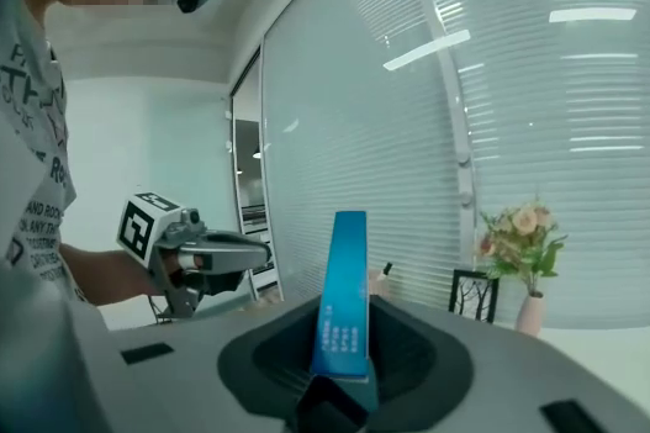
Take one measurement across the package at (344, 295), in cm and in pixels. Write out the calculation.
Physical size ≈ 2.4 cm
Edges: (322, 295), (368, 295)
Apparent size = 368 − 322 = 46 px
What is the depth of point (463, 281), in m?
0.401
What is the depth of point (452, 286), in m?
0.417
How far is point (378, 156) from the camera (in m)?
0.572
